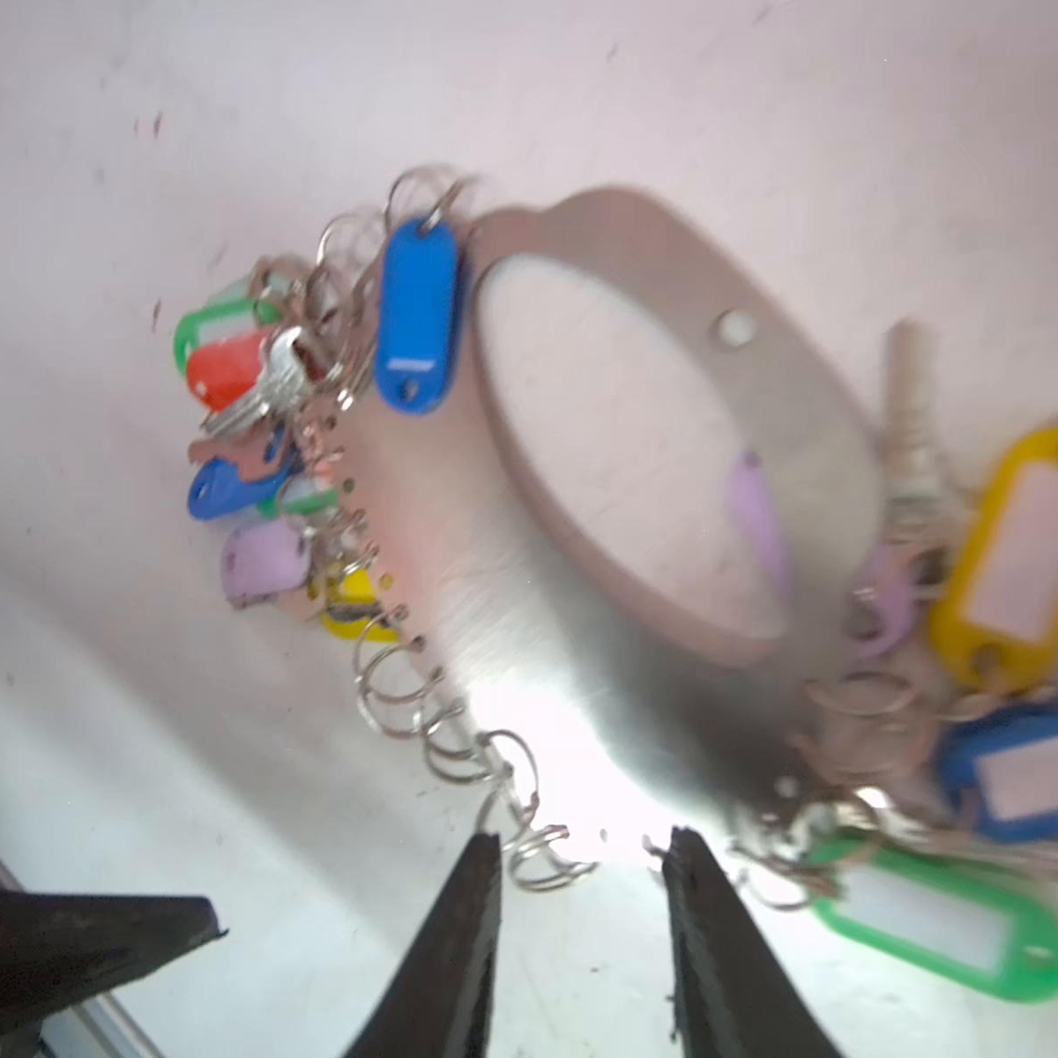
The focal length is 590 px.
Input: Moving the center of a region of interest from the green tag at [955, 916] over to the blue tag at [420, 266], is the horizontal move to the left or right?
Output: left
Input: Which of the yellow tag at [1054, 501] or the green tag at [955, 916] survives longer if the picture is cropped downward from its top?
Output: the green tag
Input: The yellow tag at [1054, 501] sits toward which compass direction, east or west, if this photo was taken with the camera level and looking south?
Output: west
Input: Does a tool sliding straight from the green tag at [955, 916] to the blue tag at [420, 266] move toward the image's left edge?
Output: yes
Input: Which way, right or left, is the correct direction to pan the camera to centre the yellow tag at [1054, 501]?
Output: right
